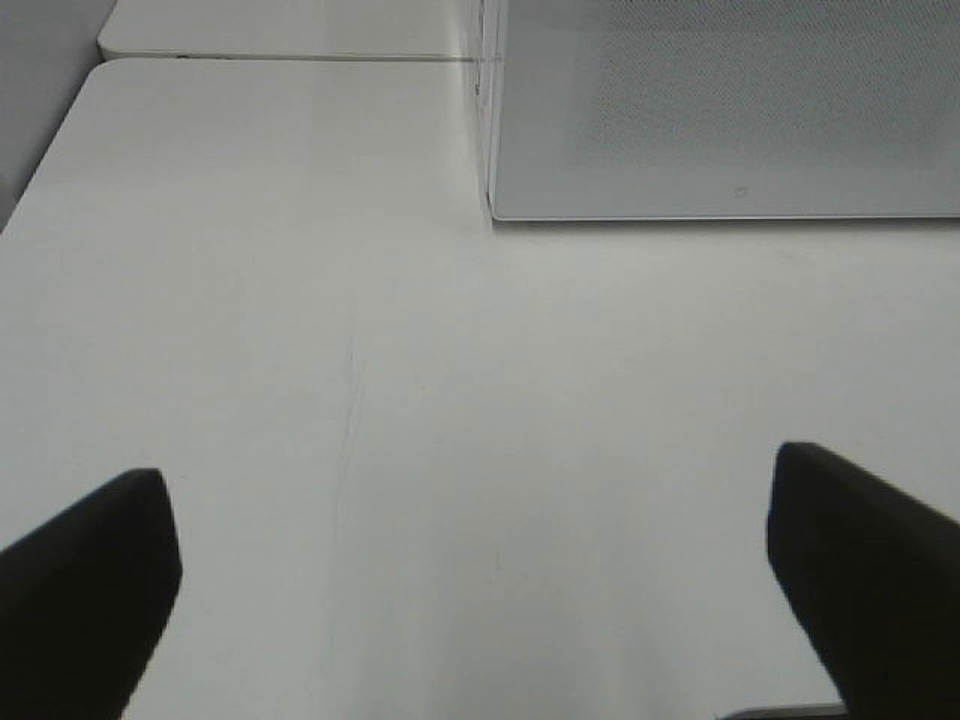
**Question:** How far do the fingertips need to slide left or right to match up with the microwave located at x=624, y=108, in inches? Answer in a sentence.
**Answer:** The left-right offset of the microwave located at x=624, y=108 with respect to the end effector is 4.0 inches right.

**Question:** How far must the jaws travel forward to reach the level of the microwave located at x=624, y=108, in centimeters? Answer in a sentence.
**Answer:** Counting only the direction the gripper points, the microwave located at x=624, y=108 is ahead of the jaw tips by 39.5 centimeters.

